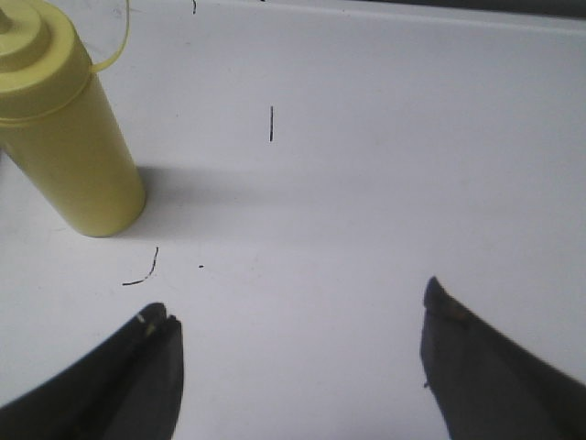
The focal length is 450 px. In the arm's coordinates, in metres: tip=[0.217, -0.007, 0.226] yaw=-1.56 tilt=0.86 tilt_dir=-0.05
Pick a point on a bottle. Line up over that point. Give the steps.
Bottle: pixel (59, 132)
Spot straight below the gripper: (280, 409)
Offset right in the picture ≈ -0.115 m
Offset up in the picture ≈ 0.117 m
Picture right, in the arm's axes = (cos(yaw), sin(yaw)) = (cos(-1.56), sin(-1.56)) = (0.011, -1.000)
Picture up, in the arm's axes = (-sin(yaw), cos(yaw)) = (1.000, 0.011)
Move = offset right · picture right + offset up · picture up = -0.115 · (0.011, -1.000) + 0.117 · (1.000, 0.011) = (0.116, 0.116) m
New position = tip + move = (0.217, -0.007) + (0.116, 0.116) = (0.333, 0.109) m
Length of the move = √(0.116² + 0.116²) = 0.164 m
Already lined up (within 0.02 m)? 0.164 ≥ 0.02, so no
